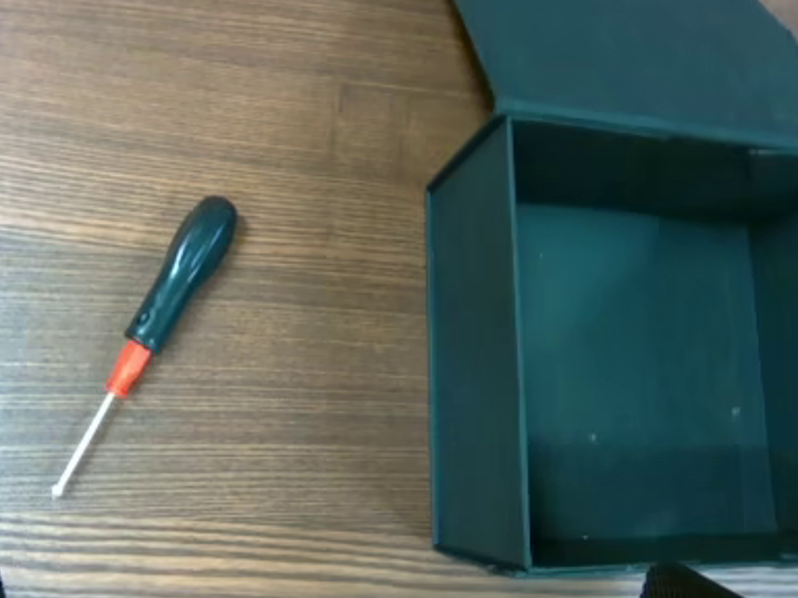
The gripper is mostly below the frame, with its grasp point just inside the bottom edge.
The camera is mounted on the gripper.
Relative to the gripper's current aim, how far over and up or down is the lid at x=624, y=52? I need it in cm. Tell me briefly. Move the gripper 13.8 cm right and 6.1 cm up.
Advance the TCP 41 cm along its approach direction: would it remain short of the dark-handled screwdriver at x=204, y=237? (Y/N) N
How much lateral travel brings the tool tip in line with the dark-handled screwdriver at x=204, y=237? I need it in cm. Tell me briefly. Roughly 5.3 cm left for the dark-handled screwdriver at x=204, y=237.
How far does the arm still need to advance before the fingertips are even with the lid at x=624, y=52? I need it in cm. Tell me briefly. Something like 27.0 cm.
